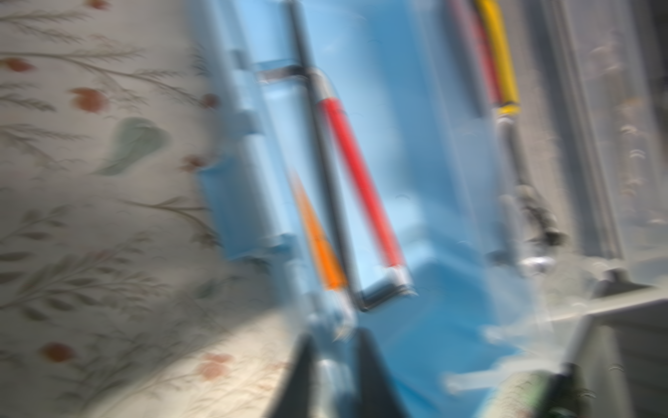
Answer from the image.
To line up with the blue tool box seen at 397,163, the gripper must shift right.
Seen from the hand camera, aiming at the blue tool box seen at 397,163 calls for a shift up.
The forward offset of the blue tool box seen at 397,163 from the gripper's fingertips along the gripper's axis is 13.6 cm.
